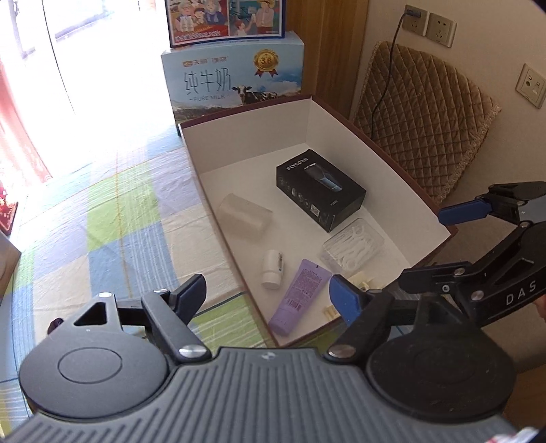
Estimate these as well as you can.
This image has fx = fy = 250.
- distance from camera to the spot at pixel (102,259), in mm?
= 340
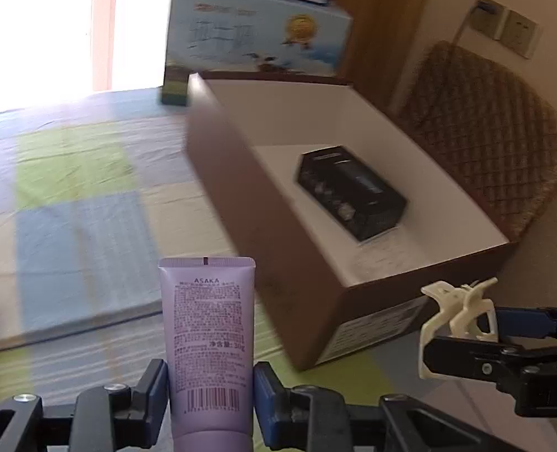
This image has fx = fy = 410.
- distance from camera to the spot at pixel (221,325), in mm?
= 140
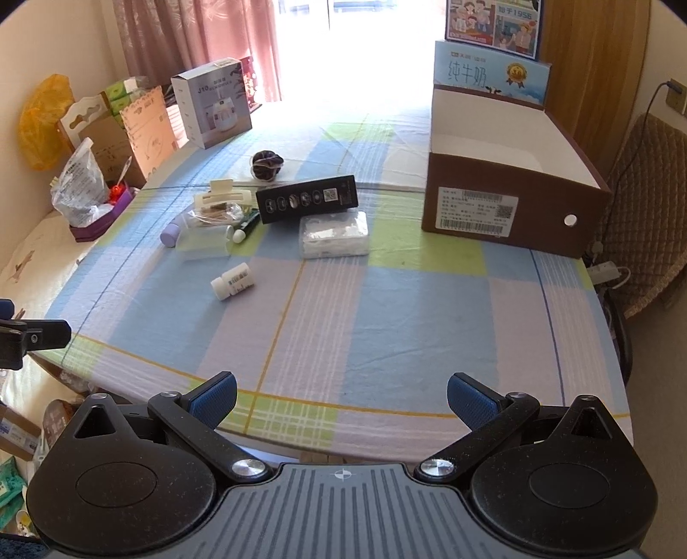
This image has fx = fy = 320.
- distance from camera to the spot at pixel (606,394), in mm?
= 235
